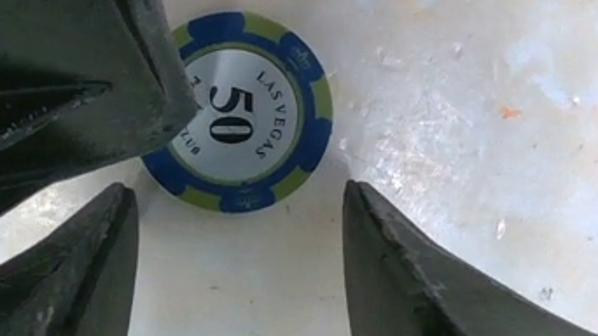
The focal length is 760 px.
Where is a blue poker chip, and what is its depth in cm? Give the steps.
Pixel: (243, 156)
Edges: (221, 210), (268, 20)
Span in the image = √((268 − 221)² + (210 − 20)²) = 196 px
Real span ≈ 3.9 cm
Depth = focal length × real span / span in the image = 760 × 3.9 / 196 = 15.1 cm
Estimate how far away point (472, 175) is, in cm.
15.5
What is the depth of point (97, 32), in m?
0.09
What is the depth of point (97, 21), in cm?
8.5
